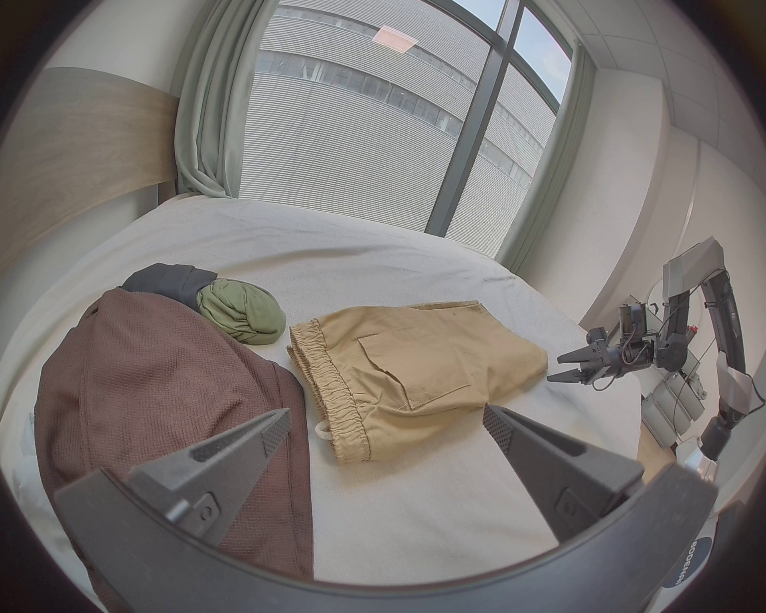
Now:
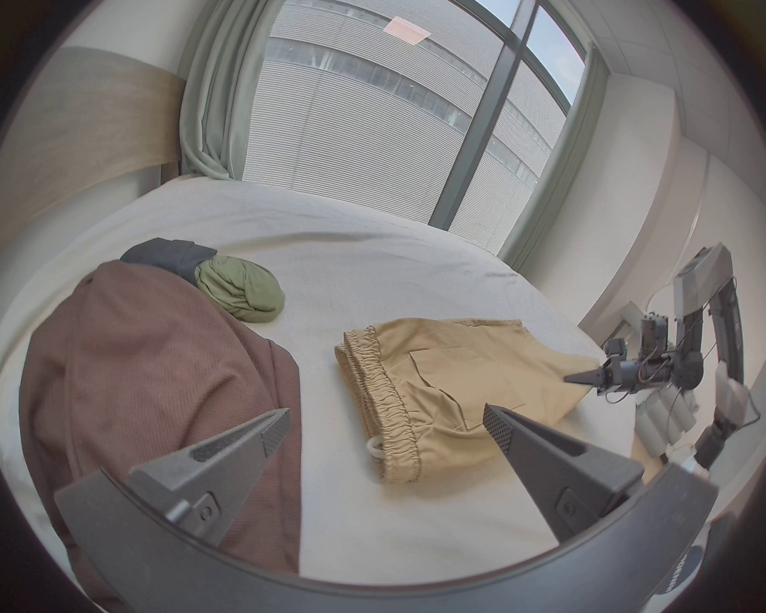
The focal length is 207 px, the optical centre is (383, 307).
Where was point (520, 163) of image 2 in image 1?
[513, 164]
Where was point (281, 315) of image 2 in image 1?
[282, 336]
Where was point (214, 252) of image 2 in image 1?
[215, 275]
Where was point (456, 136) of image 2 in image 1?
[449, 141]
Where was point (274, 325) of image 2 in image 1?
[276, 346]
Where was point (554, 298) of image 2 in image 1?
[554, 297]
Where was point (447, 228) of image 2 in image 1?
[443, 233]
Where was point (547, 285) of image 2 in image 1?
[546, 285]
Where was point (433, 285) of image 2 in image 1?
[431, 295]
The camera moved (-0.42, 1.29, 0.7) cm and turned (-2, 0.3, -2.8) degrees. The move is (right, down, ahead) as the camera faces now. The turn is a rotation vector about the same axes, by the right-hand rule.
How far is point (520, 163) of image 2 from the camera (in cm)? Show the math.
In image 1: (513, 164)
Lens distortion: too large to triangulate
Depth ≈ 123.5 cm
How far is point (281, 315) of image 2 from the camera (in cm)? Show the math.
In image 1: (282, 336)
Lens distortion: small
With the camera's turn undone = (282, 336) rotated by (2, -0.3, 2.8) degrees = (280, 324)
Parallax in y = 324 - 315 = 9 px, too small to triangulate
Depth ≈ 26.0 cm
